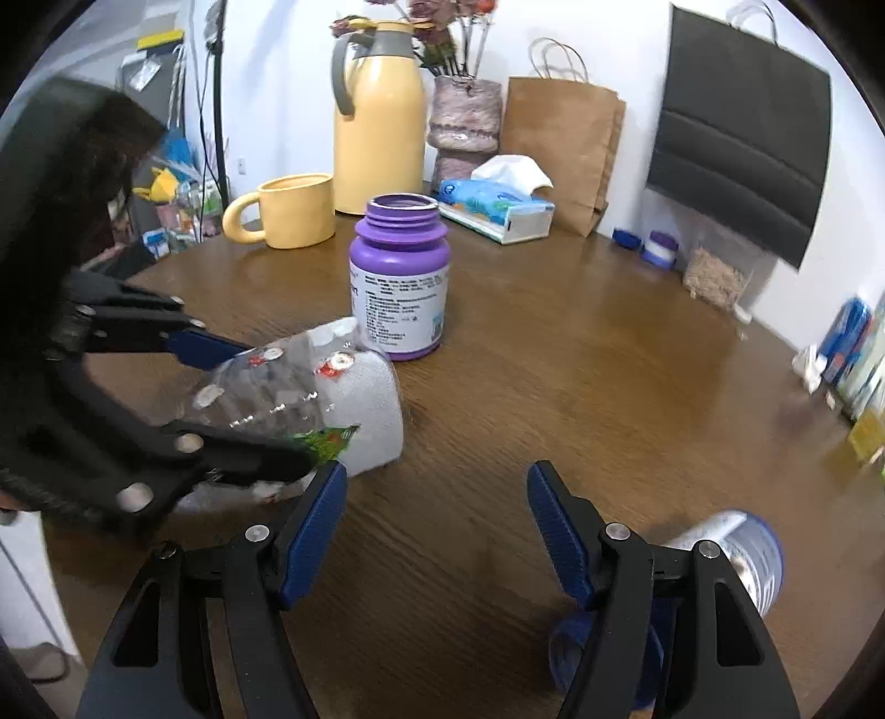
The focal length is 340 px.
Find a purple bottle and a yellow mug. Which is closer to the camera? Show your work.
Purple bottle: pixel (401, 248), depth: about 17.6 cm
Yellow mug: pixel (296, 206), depth: about 32.2 cm
Comparison: 17.6 < 32.2
Answer: purple bottle
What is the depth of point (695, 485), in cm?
16.3
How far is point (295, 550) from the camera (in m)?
0.068
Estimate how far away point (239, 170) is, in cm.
118.1
